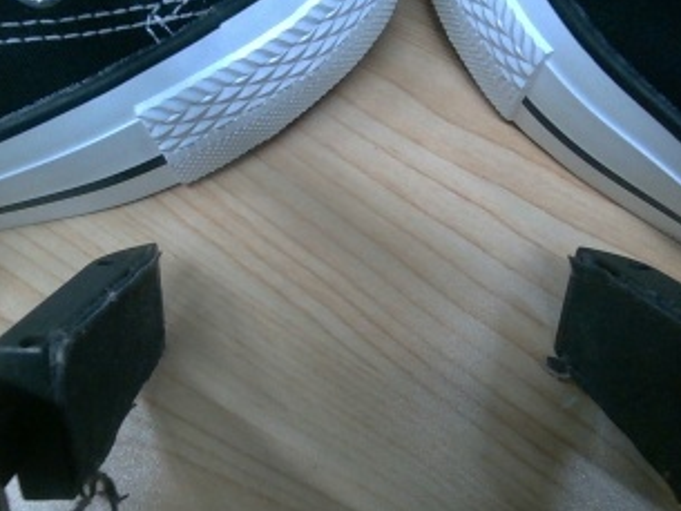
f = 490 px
### From the camera, how far is the spot at <425, 155>? Tell me briefly.
Depth: 0.126 m.

### From the camera, how far is the spot at <298, 442>? Tell me briefly.
Depth: 0.093 m.

### From the camera, how far is the spot at <14, 79>? Tell me briefly.
Depth: 0.081 m.

### From the camera, how far is the spot at <637, 233>? Tell me briefly.
Depth: 0.119 m.

### From the camera, how far is the spot at <81, 155>? Tell me briefly.
Depth: 0.093 m.

